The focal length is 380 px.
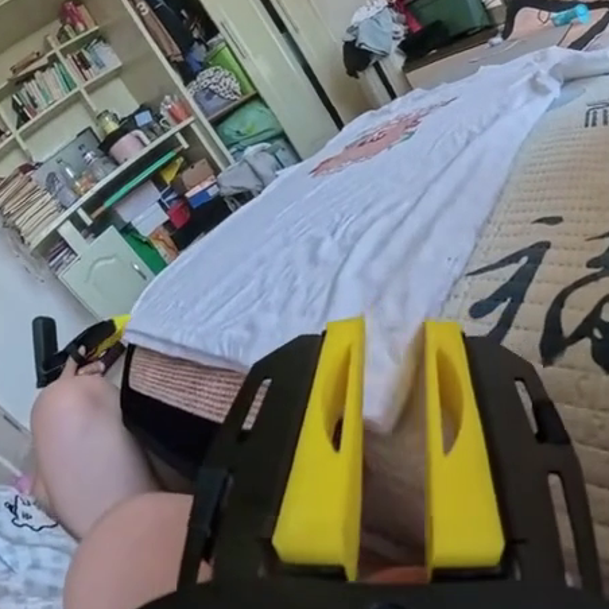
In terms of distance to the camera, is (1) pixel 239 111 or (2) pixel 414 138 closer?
(2) pixel 414 138

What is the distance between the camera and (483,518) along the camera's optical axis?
2.18 inches

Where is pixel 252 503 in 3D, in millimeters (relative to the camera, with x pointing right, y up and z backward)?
(-11, -37, -67)

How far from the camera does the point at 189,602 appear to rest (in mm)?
47

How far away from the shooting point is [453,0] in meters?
1.578

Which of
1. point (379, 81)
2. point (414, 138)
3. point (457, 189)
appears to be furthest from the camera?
point (379, 81)

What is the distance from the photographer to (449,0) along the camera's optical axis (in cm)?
159.2

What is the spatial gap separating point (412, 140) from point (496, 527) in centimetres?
45.2

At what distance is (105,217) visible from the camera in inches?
90.51

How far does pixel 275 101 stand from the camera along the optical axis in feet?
8.351

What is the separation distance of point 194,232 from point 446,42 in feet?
6.784

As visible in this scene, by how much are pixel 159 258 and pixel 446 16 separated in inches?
88.18

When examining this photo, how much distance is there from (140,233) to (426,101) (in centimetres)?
226.1

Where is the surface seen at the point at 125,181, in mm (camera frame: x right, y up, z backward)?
(-1193, 797, -2342)

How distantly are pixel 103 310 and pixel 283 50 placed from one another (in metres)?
2.146

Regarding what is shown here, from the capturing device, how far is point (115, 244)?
85.11 inches

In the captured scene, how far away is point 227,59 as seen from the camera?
2.349m

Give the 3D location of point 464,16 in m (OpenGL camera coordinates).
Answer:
(0.764, 1.594, -1.603)

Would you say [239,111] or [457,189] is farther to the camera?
[239,111]

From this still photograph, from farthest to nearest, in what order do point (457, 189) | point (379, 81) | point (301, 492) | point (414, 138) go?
point (379, 81) > point (414, 138) > point (457, 189) > point (301, 492)

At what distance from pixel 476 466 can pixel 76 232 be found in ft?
8.180

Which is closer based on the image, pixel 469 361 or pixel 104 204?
pixel 469 361

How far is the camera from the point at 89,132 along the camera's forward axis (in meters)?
2.200
